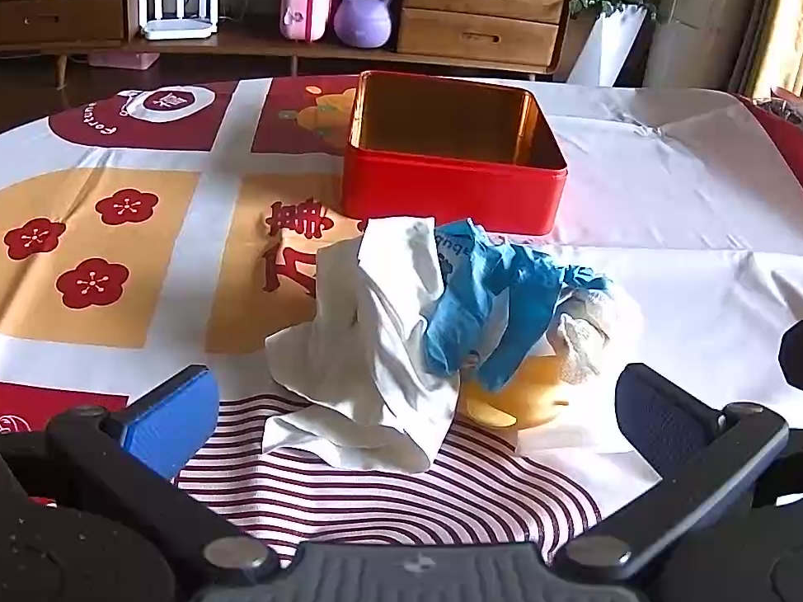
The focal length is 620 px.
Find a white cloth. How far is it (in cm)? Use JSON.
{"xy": [380, 412], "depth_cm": 30.9}
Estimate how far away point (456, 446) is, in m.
0.319
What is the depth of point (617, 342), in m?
0.336
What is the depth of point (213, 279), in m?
0.421
